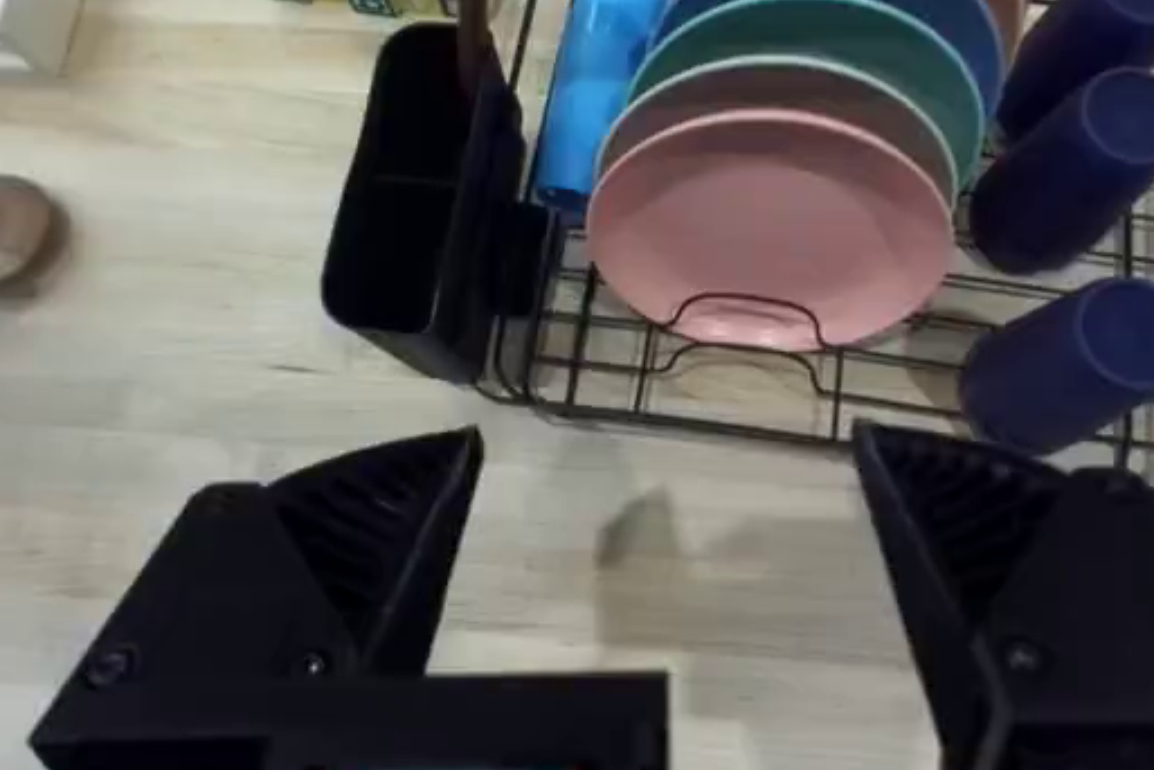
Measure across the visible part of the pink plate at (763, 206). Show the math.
Actual size ≈ 17.0 cm
Edge pixels: (591, 208), (951, 247)
Size in pixels = √((951 − 591)² + (247 − 208)²) = 362 px
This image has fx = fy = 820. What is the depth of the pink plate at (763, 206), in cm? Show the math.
Distance from the camera = focal length × actual size ÷ size in pixels = 820 × 17.0 ÷ 362 = 38.5 cm
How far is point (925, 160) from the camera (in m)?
0.361
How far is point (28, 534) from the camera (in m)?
0.455
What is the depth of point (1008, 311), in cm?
48.7
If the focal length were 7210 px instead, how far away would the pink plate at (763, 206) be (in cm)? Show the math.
Distance from the camera = focal length × actual size ÷ size in pixels = 7210 × 17.0 ÷ 362 = 338.6 cm
